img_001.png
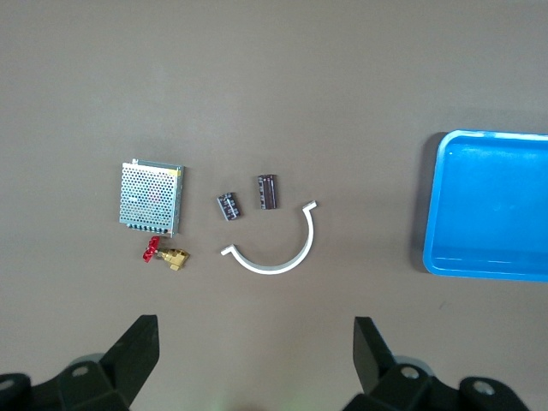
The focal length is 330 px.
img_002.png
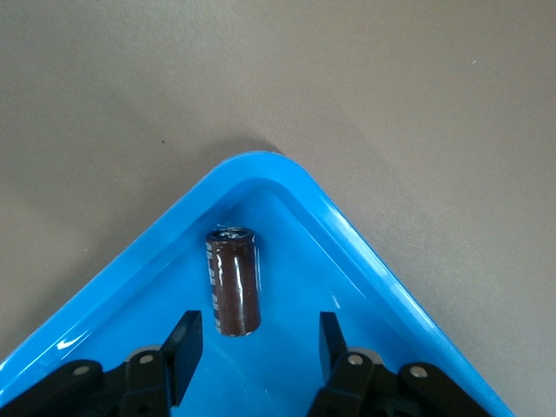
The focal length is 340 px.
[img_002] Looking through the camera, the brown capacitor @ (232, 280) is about 19.8 centimetres away.
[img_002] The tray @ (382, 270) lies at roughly 19.4 centimetres from the camera.
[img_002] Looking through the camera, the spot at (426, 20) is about 19.5 centimetres away.
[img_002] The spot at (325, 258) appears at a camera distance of 22.4 centimetres.
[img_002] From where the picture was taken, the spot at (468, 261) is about 22.7 centimetres away.
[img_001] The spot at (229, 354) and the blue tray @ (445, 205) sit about 51.8 centimetres from each other.
